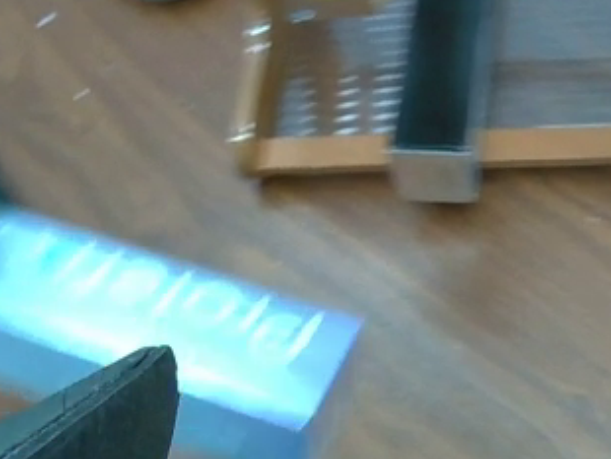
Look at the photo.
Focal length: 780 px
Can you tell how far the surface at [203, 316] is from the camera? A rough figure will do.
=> 25 cm.
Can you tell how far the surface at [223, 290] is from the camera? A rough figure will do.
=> 26 cm.
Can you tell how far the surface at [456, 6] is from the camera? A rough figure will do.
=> 41 cm.
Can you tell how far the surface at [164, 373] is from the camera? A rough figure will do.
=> 15 cm.
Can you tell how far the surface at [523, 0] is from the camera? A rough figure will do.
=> 48 cm.
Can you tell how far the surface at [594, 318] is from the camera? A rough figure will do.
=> 38 cm.
